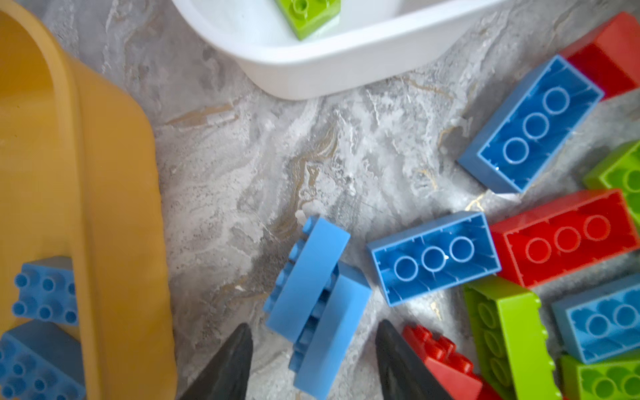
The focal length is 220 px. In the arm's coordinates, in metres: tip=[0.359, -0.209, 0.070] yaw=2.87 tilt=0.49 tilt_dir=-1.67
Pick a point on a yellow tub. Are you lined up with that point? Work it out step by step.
Yellow tub: at (103, 208)
Where the gripper would land: (315, 308)
Gap right in the picture ≈ -0.097 m
Gap up in the picture ≈ 0.050 m
Picture right, in the arm's axes = (cos(yaw), sin(yaw)) = (cos(2.87), sin(2.87)) = (-0.963, 0.268)
Picture up, in the arm's axes = (-sin(yaw), cos(yaw)) = (-0.268, -0.963)
Move = gap right × picture right + gap up × picture up = -0.097 × (-0.963, 0.268) + 0.050 × (-0.268, -0.963) = (0.080, -0.074) m
Target = tip + move = (0.359, -0.209) + (0.080, -0.074) = (0.439, -0.283) m
Distance to move = √(0.080² + (-0.074)²) = 0.109 m
Lined up (within 0.02 m)? 0.109 ≥ 0.02, so no
